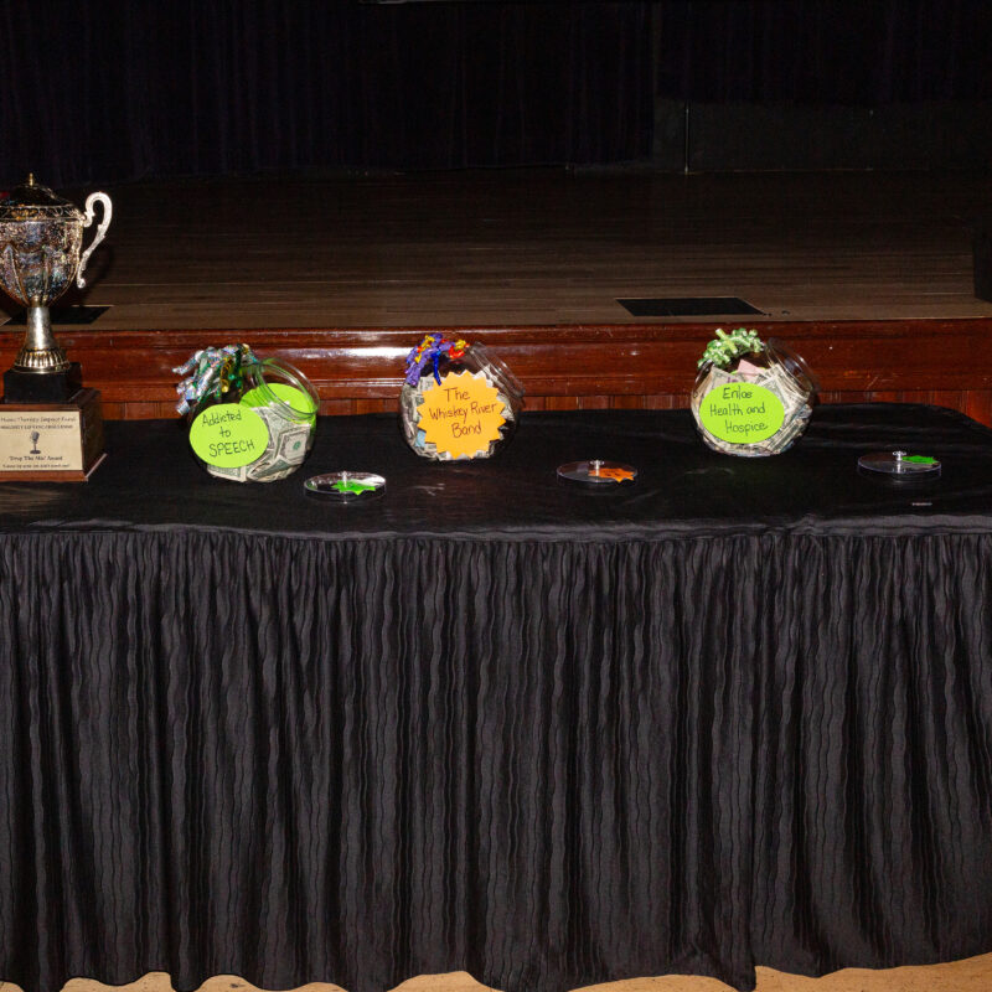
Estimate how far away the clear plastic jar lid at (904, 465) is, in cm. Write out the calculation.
Edges: (857, 465), (941, 465)
Real size ≈ 10.0 cm
Size in pixels = 941 - 857 = 84 px
Focal length ≈ 1360 px
Depth = focal length * real size / size in pixels = 1360 * 10.0 / 84 = 161.9 cm
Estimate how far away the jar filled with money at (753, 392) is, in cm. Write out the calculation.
Edges: (753, 330), (753, 457)
Real size ≈ 15.3 cm
Size in pixels = 457 - 330 = 127 px
Depth = focal length * real size / size in pixels = 1360 * 15.3 / 127 = 163.8 cm
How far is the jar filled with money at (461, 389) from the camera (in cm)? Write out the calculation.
Edges: (440, 334), (440, 461)
Real size ≈ 15.4 cm
Size in pixels = 461 - 334 = 127 px
Depth = focal length * real size / size in pixels = 1360 * 15.4 / 127 = 164.9 cm
